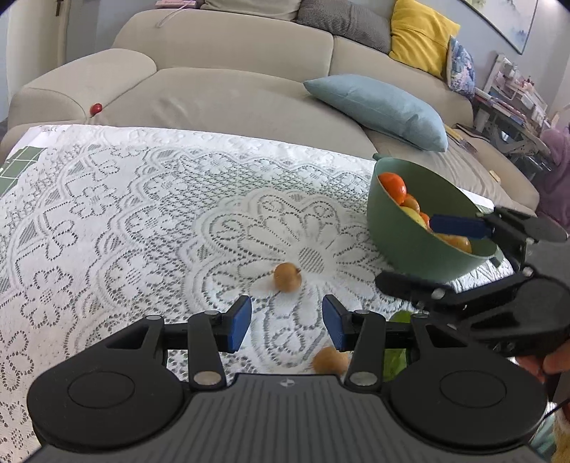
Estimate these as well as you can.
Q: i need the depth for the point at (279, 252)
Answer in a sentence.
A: Along the camera's viewing axis, the point at (279, 252) is 11.1 in out.
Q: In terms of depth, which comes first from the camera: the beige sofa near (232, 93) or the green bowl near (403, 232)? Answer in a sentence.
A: Measured from the camera, the closer of the beige sofa near (232, 93) and the green bowl near (403, 232) is the green bowl.
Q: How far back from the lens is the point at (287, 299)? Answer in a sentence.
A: Measured from the camera, the point at (287, 299) is 9.5 in away.
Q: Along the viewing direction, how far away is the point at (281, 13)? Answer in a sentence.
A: Along the camera's viewing axis, the point at (281, 13) is 34.9 in out.
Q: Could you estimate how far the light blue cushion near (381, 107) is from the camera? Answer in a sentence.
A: The z-distance from the camera to the light blue cushion near (381, 107) is 25.6 in.
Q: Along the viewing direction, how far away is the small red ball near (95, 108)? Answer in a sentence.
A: The small red ball near (95, 108) is at a depth of 18.6 in.
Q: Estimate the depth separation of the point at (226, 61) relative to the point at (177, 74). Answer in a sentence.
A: Measured from the camera, the point at (226, 61) sits behind the point at (177, 74) by 8.2 in.
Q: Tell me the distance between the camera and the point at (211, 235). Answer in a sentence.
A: Along the camera's viewing axis, the point at (211, 235) is 10.7 in out.
